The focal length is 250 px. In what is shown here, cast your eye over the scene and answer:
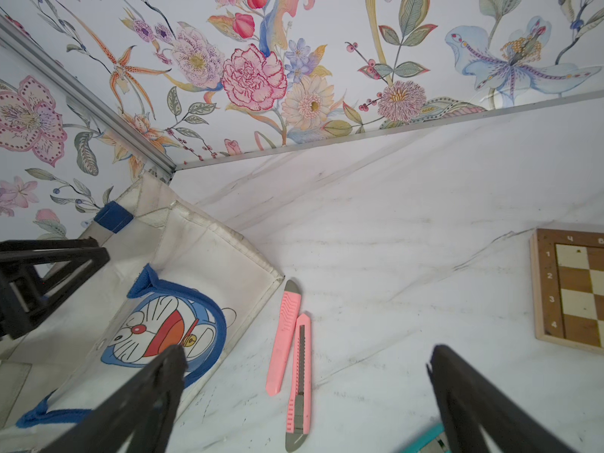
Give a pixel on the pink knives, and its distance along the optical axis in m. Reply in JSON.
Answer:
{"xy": [283, 341], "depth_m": 0.405}

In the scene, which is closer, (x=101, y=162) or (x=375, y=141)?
(x=375, y=141)

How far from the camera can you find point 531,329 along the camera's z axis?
0.986 ft

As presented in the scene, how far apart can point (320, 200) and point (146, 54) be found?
0.462 m

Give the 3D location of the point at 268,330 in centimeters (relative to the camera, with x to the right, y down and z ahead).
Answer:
(-5.7, 16.3, 43.7)

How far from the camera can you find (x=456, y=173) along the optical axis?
1.379 feet

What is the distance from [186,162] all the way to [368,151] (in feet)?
1.923

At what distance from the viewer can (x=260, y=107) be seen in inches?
22.65

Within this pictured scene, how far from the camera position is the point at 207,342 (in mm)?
409

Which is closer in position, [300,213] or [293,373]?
[293,373]

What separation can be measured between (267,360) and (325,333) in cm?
10.5

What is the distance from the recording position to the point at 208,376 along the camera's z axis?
17.23 inches

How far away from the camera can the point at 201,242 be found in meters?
0.348

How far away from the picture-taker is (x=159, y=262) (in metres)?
0.288

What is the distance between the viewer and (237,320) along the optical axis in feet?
1.431

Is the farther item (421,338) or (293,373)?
(293,373)

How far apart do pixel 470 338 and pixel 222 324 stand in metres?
0.325

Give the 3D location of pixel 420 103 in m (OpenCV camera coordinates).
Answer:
(0.239, -0.232, 0.497)
